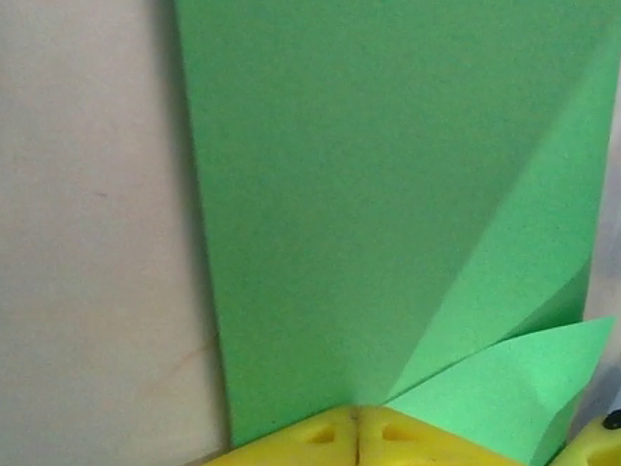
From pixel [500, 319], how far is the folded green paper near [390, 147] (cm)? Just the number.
5.3
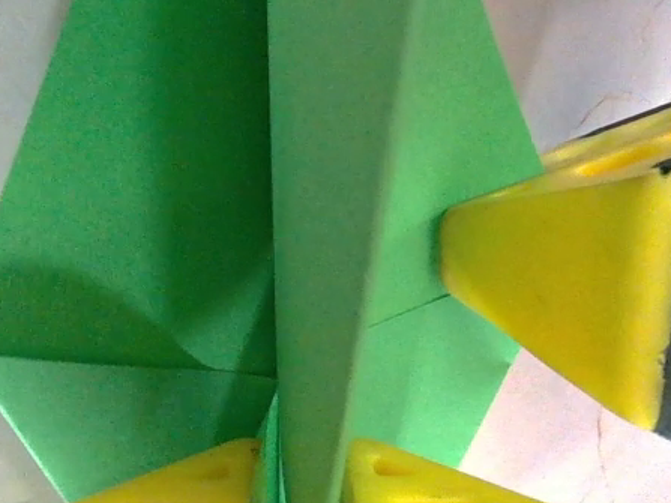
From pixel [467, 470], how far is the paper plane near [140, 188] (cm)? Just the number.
11.6
